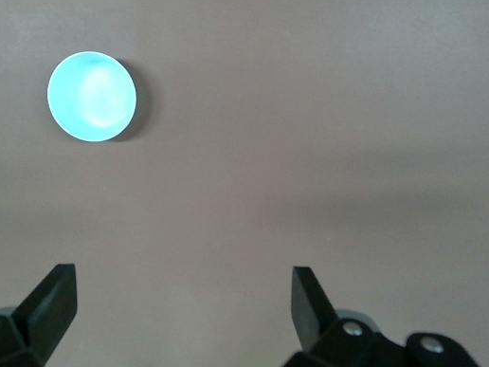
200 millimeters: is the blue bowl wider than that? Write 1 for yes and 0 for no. 0
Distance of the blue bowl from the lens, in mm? 523 millimeters
